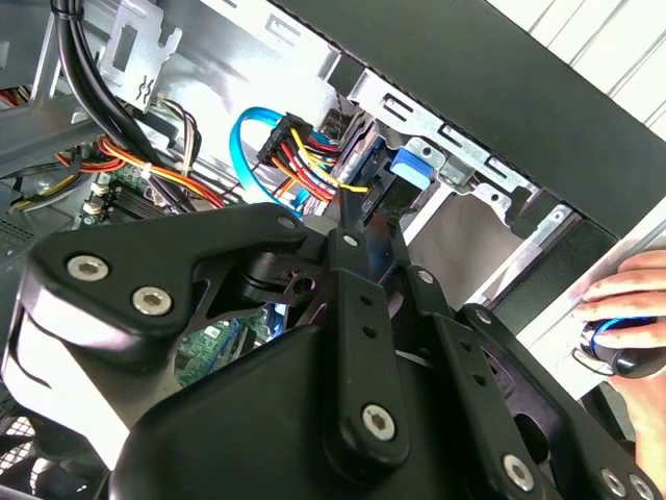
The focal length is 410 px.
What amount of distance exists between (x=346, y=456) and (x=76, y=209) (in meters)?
0.38

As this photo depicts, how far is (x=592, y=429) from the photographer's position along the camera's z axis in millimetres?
89

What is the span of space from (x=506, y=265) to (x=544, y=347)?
0.933 ft

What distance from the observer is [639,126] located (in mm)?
143

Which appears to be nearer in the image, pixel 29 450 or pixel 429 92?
pixel 429 92

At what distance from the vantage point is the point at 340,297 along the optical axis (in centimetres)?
8.9

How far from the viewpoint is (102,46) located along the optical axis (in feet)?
0.94

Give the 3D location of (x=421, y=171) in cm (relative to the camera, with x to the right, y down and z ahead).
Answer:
(3.7, -3.1, 16.7)

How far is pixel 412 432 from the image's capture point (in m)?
0.07

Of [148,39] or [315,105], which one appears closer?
[148,39]

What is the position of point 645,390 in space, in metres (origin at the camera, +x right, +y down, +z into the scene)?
(0.285, 0.129, 0.369)

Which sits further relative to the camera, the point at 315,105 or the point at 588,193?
the point at 315,105

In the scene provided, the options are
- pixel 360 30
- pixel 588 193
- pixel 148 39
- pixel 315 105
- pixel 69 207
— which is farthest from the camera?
pixel 69 207

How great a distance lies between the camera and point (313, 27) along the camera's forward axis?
134mm

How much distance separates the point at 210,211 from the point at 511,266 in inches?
5.24

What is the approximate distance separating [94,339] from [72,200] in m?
0.35

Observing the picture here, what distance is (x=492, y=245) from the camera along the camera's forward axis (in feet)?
0.69

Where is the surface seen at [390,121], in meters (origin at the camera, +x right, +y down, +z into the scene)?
(0.022, -0.046, 0.152)

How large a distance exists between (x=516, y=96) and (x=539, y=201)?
4.4 centimetres

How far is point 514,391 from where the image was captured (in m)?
0.10

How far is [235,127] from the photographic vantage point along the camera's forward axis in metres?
0.18

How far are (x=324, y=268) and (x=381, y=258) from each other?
0.03 metres

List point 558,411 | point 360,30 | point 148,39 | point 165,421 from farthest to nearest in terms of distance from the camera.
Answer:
point 148,39
point 360,30
point 558,411
point 165,421
